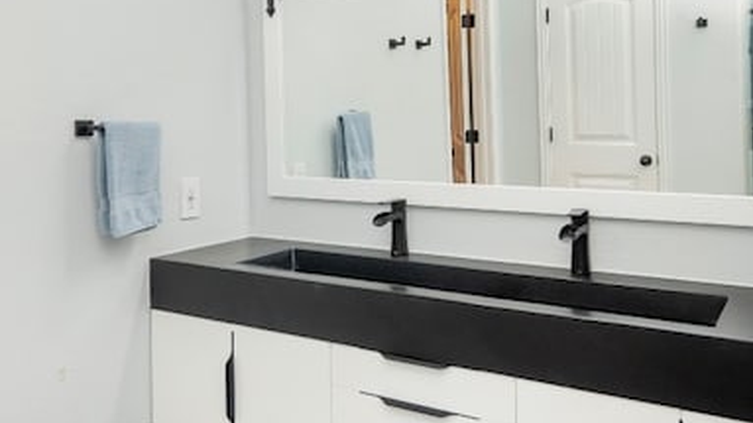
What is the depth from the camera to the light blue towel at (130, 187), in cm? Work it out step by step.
Edges: (129, 121), (131, 236)
Actual size parallel to the image plane ≈ 30.9 cm
Apparent size = √((131 − 129)² + (236 − 121)²) = 115 px
Focal length ≈ 740 px
Depth = focal length × actual size / apparent size = 740 × 30.9 / 115 = 198.8 cm
